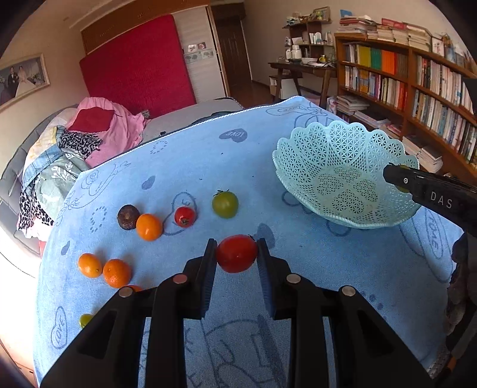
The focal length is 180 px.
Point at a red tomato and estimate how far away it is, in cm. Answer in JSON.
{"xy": [237, 253], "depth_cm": 10.5}
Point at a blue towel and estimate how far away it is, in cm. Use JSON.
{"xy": [327, 268], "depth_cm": 17.0}
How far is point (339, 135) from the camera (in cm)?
26.8
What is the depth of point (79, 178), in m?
0.444
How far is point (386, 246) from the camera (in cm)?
15.8
